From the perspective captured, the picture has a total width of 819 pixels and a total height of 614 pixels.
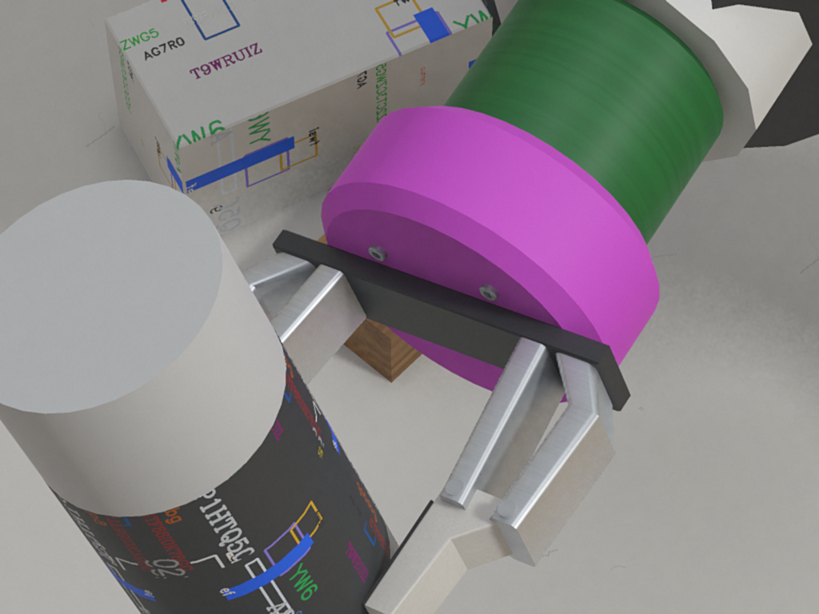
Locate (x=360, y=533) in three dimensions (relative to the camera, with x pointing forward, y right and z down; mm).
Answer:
(682, -11, 52)

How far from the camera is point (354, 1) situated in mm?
1067

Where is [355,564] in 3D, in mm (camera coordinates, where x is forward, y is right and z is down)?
(681, -12, 59)

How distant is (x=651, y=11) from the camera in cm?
74.4

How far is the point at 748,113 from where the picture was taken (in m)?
0.757

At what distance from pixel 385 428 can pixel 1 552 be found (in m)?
0.141

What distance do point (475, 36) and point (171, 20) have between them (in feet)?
0.357

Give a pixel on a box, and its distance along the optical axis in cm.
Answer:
(277, 89), 104.7 cm

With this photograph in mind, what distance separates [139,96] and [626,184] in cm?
36.4

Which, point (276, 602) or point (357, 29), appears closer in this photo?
point (276, 602)

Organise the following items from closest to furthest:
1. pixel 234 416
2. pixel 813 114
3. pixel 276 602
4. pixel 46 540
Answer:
pixel 234 416 → pixel 276 602 → pixel 813 114 → pixel 46 540

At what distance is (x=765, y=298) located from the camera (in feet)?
3.548

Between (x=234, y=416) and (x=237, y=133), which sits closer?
(x=234, y=416)

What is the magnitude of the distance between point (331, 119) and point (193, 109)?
2.11 inches

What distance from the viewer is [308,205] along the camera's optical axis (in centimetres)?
110.2

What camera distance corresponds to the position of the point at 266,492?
0.643 m

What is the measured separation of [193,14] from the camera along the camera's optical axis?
1.064m

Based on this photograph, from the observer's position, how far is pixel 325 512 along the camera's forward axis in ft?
2.180
